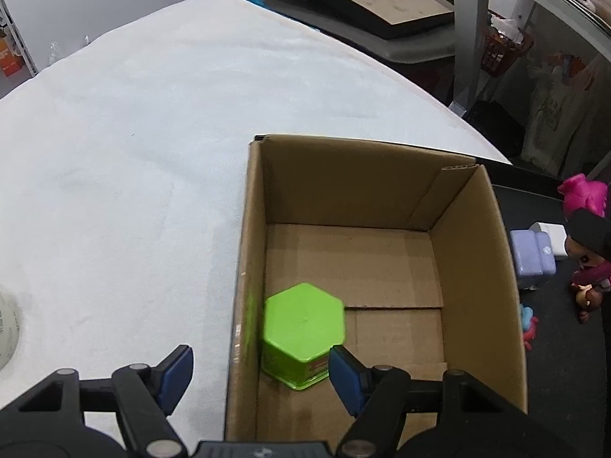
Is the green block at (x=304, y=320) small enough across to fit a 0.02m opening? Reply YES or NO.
NO
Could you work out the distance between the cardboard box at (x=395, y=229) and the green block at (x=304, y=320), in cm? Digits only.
13.3
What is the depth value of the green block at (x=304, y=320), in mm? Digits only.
184
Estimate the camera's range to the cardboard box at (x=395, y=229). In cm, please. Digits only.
26.1
